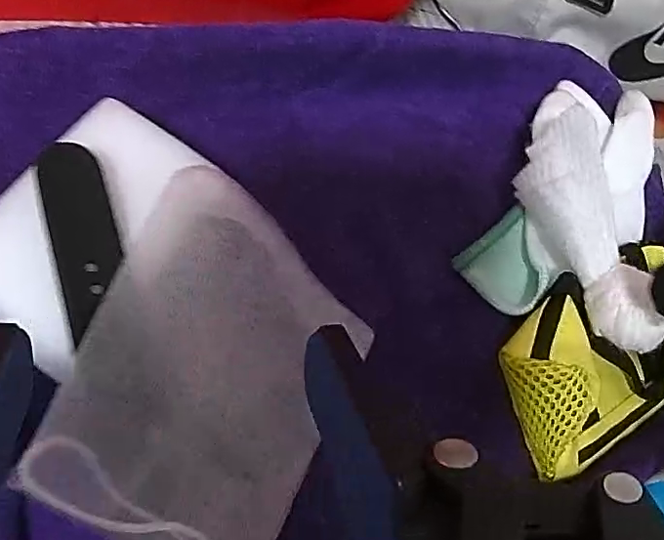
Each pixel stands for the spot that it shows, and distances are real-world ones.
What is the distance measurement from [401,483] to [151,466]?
0.090 m

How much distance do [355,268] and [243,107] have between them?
7.7cm

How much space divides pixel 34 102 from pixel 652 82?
369mm

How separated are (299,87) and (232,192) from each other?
0.083 meters

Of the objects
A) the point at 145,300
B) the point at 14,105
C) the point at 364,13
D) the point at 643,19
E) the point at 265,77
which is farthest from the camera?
the point at 643,19

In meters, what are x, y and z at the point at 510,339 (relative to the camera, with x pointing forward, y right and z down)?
(0.223, 0.069, 0.027)

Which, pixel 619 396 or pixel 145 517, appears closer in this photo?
pixel 145 517

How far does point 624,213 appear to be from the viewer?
9.59 inches

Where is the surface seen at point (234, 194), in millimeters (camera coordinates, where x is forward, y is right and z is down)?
(178, -29, -23)

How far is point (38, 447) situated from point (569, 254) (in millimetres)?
188

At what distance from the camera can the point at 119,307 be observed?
151mm

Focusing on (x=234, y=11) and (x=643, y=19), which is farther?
(x=643, y=19)

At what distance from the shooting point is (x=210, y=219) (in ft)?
0.557

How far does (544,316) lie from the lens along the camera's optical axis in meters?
0.219

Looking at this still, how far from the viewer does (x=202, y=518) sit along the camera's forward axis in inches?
6.03

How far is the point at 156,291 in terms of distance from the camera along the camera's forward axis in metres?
0.158

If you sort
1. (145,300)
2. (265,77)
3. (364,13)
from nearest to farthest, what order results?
(145,300)
(265,77)
(364,13)

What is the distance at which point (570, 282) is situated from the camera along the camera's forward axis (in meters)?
0.219

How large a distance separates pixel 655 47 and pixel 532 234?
185 millimetres

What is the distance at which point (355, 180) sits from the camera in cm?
24.4

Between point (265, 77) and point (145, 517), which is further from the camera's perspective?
point (265, 77)

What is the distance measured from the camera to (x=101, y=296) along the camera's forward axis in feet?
0.491

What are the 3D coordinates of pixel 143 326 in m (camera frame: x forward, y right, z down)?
(0.153, -0.049, 0.016)
